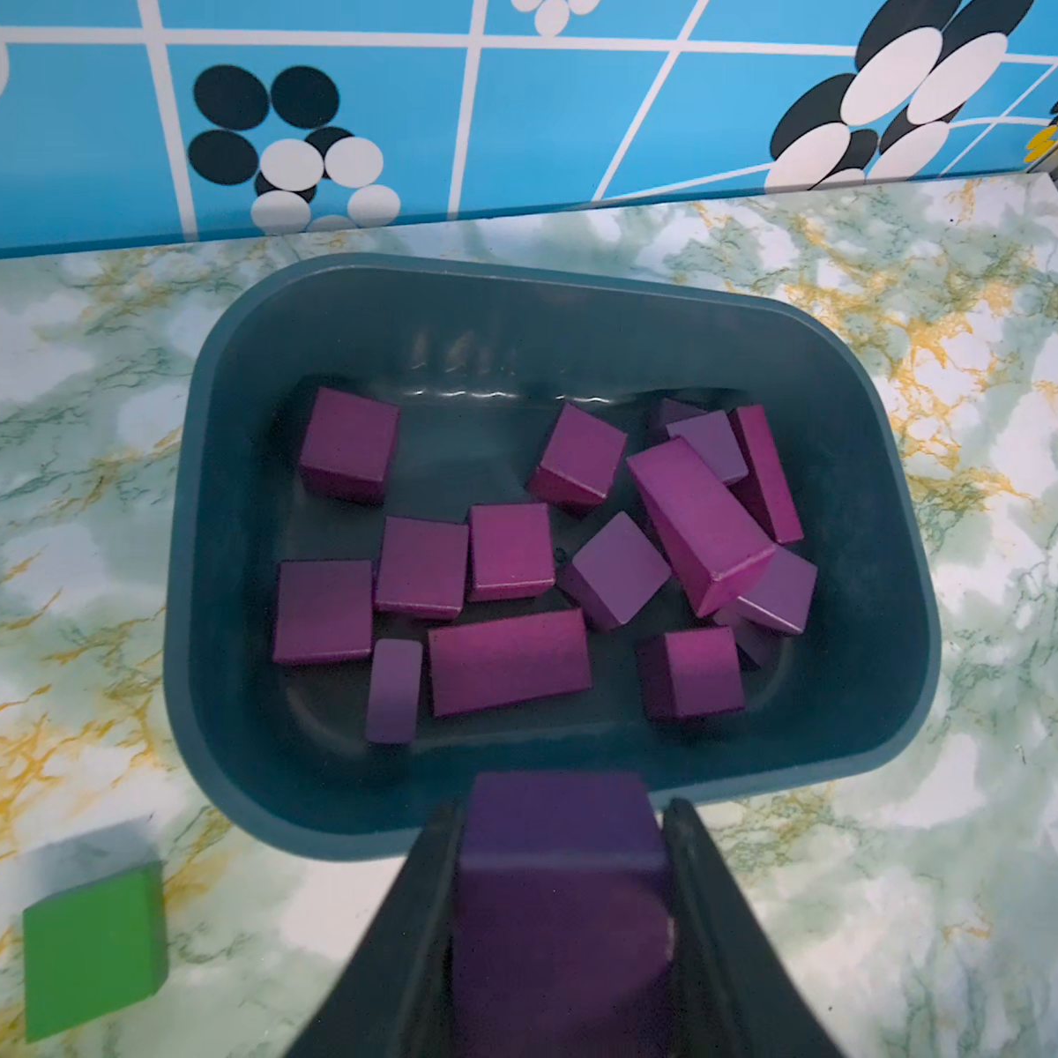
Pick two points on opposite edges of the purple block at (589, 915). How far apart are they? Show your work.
Physical span ≈ 2.7 cm
Edges: (454, 915), (670, 915)
Apparent span = 670 − 454 = 216 px
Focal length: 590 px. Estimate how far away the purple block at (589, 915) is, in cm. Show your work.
Depth = focal length × physical span ÷ apparent span = 590 × 2.7 ÷ 216 = 7.4 cm
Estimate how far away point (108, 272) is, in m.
0.230
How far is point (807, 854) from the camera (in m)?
0.243
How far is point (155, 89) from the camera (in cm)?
20.5
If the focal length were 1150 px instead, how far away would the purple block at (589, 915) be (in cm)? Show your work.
Depth = focal length × physical span ÷ apparent span = 1150 × 2.7 ÷ 216 = 14.4 cm
